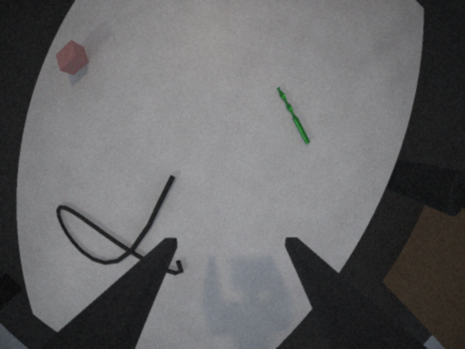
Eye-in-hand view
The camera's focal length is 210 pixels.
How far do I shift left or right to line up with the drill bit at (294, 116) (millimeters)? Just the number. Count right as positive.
+69

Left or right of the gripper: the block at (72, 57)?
left

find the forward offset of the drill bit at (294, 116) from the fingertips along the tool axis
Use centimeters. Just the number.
12.2

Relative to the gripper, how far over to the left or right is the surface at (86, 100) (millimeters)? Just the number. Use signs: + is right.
-180

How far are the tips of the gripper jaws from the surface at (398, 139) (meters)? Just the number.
0.274

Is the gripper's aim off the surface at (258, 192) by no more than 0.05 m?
Yes.

